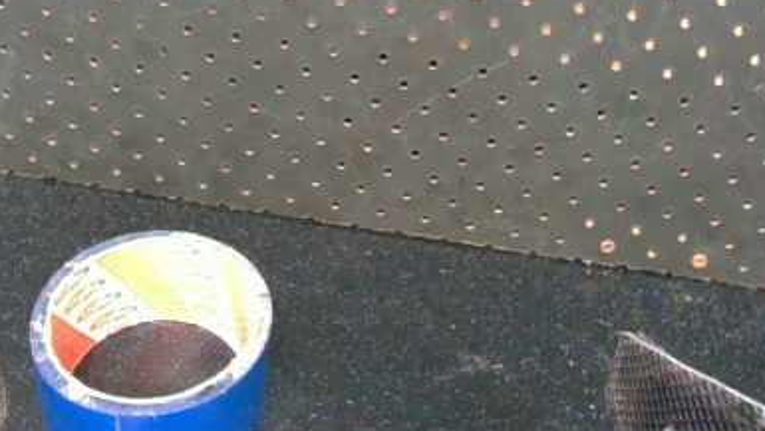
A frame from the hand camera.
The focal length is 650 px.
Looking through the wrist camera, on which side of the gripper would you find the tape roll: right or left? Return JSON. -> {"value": "left"}
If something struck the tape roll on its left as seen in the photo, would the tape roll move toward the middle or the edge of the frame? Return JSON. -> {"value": "the middle"}
